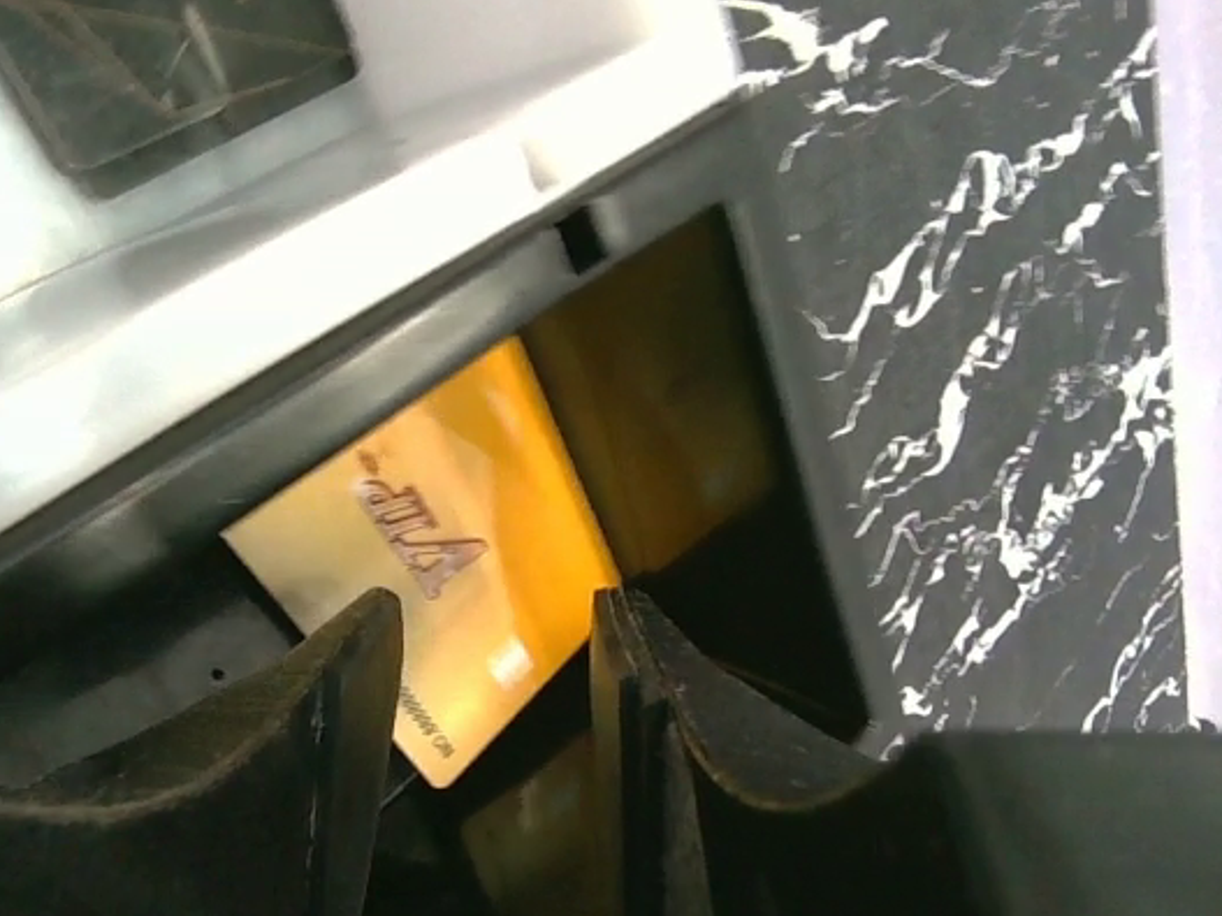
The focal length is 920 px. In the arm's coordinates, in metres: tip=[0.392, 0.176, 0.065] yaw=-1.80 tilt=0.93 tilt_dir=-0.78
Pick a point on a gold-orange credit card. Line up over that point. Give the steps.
Gold-orange credit card: pixel (457, 509)
Spot straight below the gripper: (412, 573)
Offset right in the picture ≈ 0.010 m
Offset up in the picture ≈ 0.011 m
Picture right, in the arm's axes = (cos(yaw), sin(yaw)) = (cos(-1.80), sin(-1.80)) = (-0.227, -0.974)
Picture up, in the arm's axes = (-sin(yaw), cos(yaw)) = (0.974, -0.227)
Move = offset right × picture right + offset up × picture up = 0.010 × (-0.227, -0.974) + 0.011 × (0.974, -0.227) = (0.008, -0.012) m
Goal = tip + move = (0.392, 0.176) + (0.008, -0.012) = (0.400, 0.164) m
Distance to move = √(0.008² + (-0.012)²) = 0.014 m
Lined up to begin with (within 0.02 m)? 0.014 < 0.02, so yes
